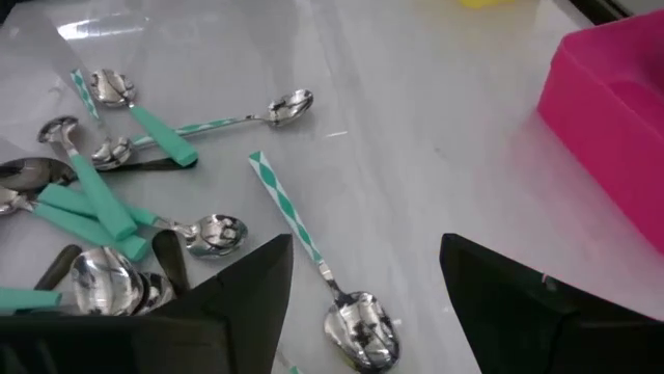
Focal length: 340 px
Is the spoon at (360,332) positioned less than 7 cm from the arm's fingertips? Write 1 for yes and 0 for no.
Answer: 0
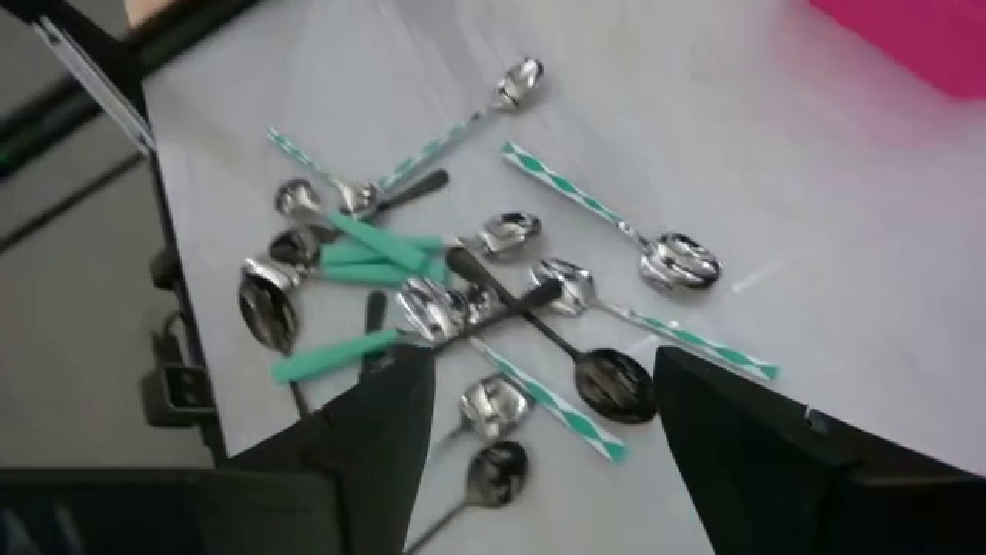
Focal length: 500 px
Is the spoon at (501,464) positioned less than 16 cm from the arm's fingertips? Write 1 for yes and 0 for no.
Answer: 0
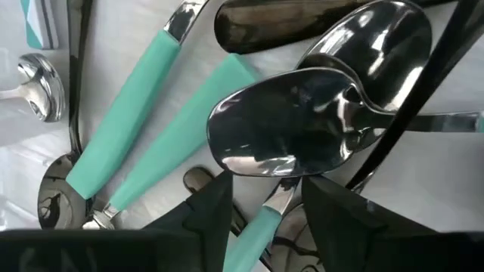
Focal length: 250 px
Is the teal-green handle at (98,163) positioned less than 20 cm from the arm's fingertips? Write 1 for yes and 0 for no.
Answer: 1
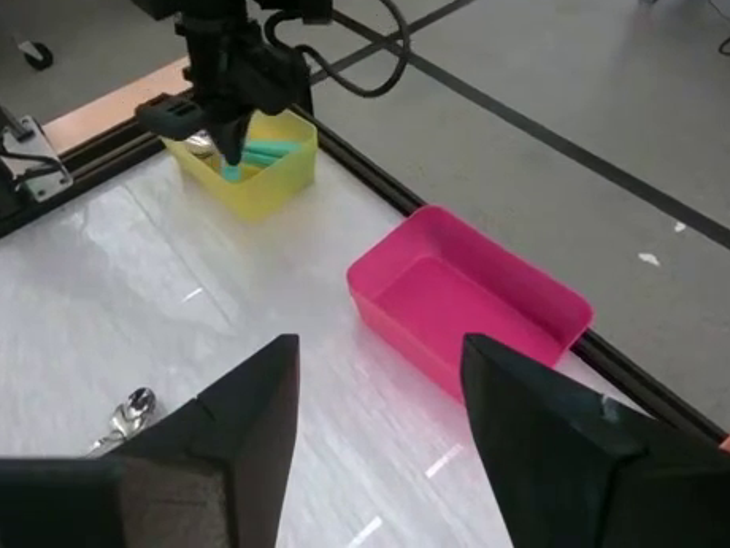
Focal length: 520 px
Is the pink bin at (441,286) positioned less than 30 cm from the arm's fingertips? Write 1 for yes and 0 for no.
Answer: 0
